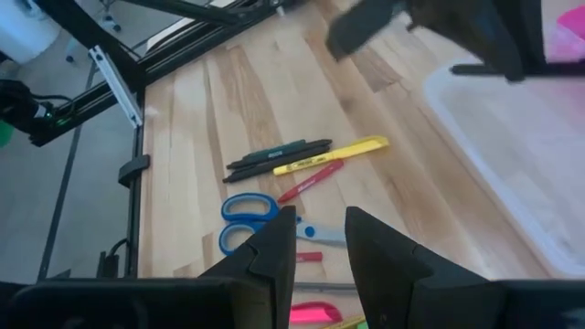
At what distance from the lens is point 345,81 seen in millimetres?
403

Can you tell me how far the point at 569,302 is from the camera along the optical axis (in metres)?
0.04

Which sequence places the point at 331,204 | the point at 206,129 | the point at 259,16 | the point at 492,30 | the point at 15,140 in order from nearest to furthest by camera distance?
the point at 492,30 → the point at 331,204 → the point at 206,129 → the point at 259,16 → the point at 15,140

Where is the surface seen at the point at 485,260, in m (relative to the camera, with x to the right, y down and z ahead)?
(0.161, 0.079, 0.247)

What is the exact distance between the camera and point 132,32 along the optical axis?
2.80m

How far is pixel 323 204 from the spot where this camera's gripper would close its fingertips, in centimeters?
22.0

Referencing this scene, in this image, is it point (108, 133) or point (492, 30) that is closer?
point (492, 30)

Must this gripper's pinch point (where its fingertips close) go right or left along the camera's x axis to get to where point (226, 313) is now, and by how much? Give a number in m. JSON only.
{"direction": "left", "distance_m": 0.019}

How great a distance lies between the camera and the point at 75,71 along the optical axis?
2916 mm

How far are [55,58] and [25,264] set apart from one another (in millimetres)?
2575

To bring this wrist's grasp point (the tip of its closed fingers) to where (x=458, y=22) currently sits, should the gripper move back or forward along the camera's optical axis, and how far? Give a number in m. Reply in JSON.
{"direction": "forward", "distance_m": 0.069}

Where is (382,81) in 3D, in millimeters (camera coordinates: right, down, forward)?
(115, -108, 380)

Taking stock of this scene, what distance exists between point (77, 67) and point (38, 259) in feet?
6.77

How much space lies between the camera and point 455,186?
0.28m

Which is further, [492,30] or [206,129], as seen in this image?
[206,129]

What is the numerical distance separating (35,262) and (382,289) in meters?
2.34

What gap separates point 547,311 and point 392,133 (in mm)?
317

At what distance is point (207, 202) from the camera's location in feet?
1.28

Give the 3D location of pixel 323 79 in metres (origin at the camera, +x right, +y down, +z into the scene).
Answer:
(0.043, -0.124, 0.422)

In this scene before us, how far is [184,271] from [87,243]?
1684 millimetres

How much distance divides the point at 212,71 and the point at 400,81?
331mm

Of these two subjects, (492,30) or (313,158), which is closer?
(492,30)

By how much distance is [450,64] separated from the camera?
1.163 ft

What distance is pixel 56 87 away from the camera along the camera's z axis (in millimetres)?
2889

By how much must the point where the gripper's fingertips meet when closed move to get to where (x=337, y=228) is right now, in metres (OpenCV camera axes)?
(0.036, 0.045, 0.198)

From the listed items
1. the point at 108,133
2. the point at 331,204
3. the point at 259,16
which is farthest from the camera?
the point at 108,133

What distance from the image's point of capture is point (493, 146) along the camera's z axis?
0.29 m
